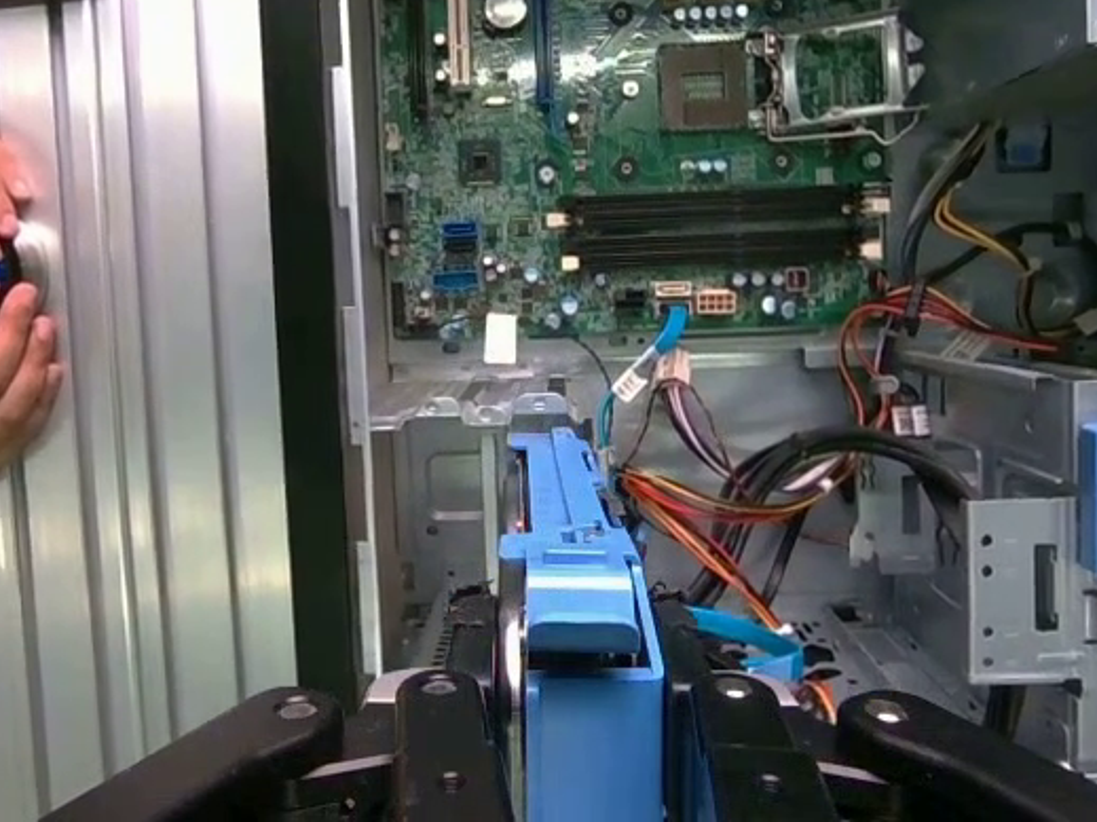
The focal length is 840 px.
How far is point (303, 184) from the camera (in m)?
0.260
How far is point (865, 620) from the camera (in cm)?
42.0
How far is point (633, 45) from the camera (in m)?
0.405
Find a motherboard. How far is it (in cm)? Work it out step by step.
Pixel: (635, 39)
Edge pixels: (381, 92), (905, 78)
Apparent size = √((905 - 381)² + (92 - 78)²) = 524 px
Actual size ≈ 24.6 cm
Distance = focal length × actual size / apparent size = 840 × 24.6 / 524 = 39.4 cm
